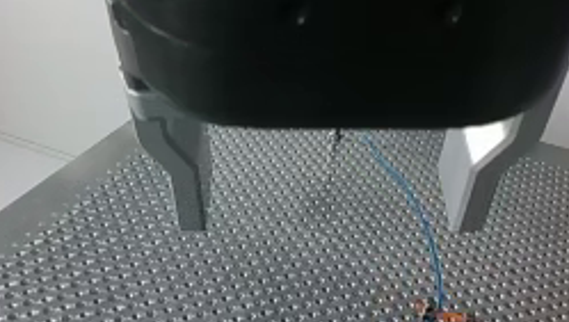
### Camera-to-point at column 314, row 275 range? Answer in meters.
Somewhere near 0.692 m.

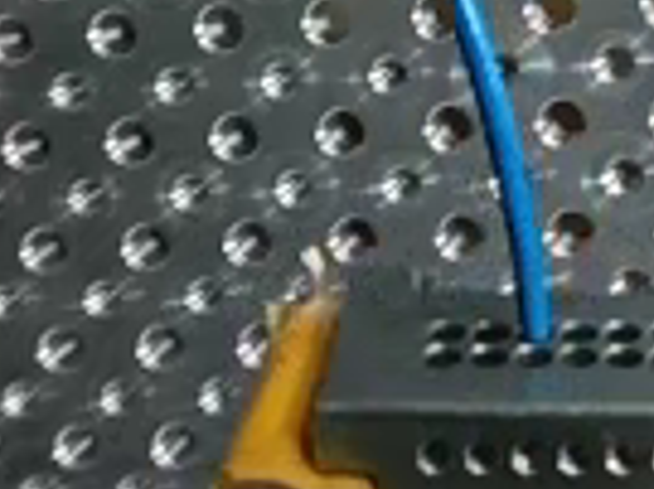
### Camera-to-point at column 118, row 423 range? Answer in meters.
Somewhere near 0.292 m.

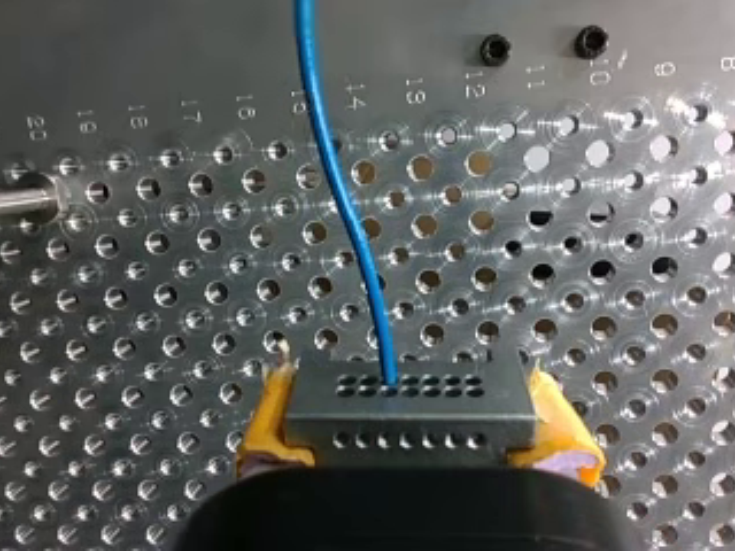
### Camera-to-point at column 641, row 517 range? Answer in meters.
Somewhere near 0.249 m.

